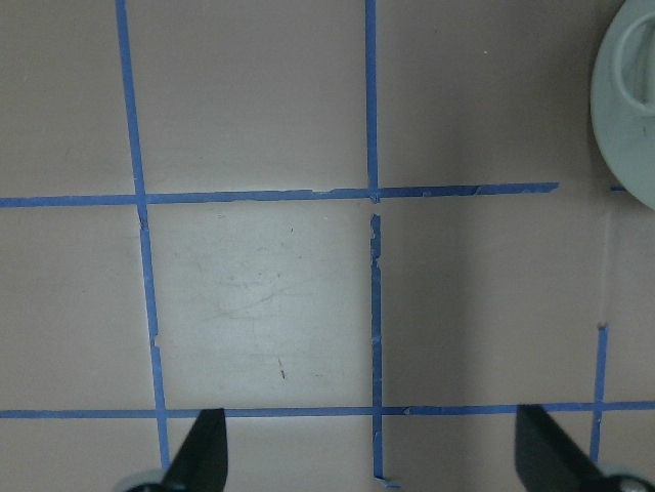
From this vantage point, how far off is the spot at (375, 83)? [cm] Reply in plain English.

Around 45.8cm.

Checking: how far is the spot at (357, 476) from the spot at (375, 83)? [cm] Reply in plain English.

Around 42.2cm.

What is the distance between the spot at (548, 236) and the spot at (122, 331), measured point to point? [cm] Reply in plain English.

Just about 45.6cm.

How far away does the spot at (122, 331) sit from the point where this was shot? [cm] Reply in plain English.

The camera is 50.9cm from the spot at (122, 331).

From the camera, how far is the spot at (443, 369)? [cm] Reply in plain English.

It's 50.9cm away.

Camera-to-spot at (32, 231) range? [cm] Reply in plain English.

It's about 49.2cm away.

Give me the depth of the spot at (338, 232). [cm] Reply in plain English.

That's 48.4cm.

